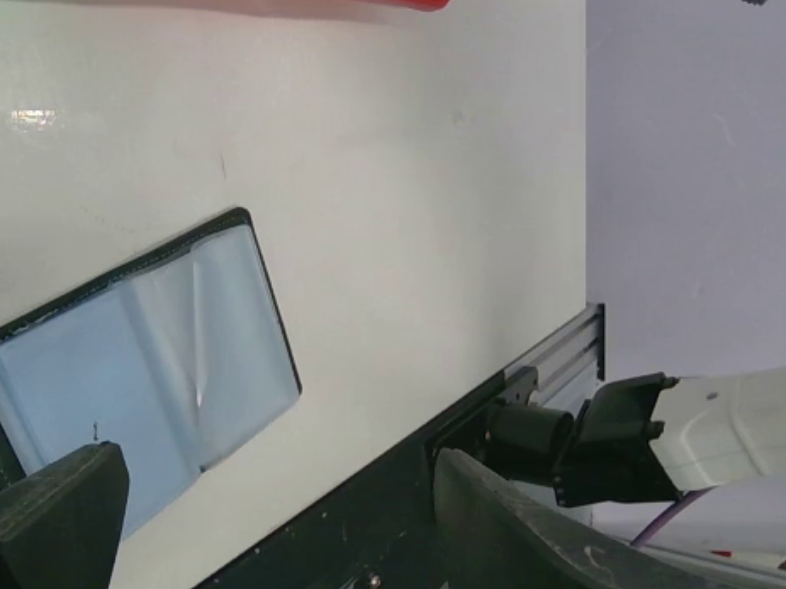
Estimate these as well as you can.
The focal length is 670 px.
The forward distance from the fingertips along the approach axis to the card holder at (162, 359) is ten centimetres.
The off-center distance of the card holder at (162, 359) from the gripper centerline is five centimetres left.
